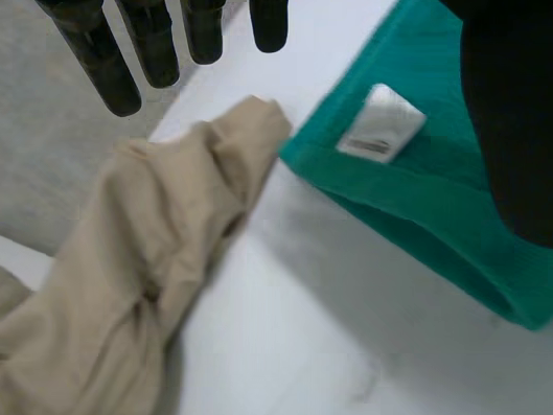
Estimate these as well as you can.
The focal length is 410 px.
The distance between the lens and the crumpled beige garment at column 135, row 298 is 23.4 cm.
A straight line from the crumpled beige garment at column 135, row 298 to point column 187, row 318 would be 5.4 cm long.
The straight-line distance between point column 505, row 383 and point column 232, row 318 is 15.2 cm.
